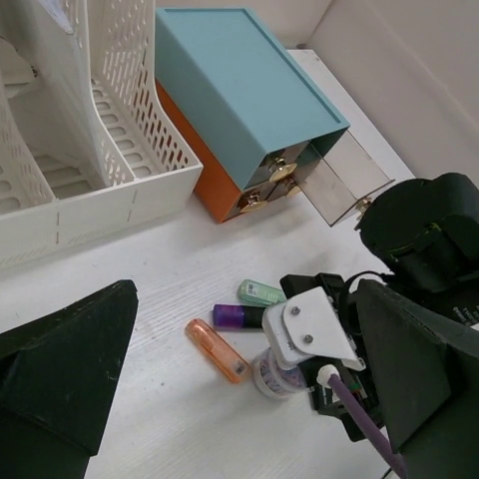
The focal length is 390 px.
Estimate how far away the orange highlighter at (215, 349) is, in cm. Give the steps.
Actual size ≈ 8.6 cm
Edge pixels: (189, 322), (245, 379)
Size in pixels = √((245 - 189)² + (379 - 322)²) = 80 px
Distance = focal length × actual size / size in pixels = 390 × 8.6 / 80 = 41.9 cm
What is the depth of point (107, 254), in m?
0.436
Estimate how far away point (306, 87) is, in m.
0.513
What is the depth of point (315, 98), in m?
0.508
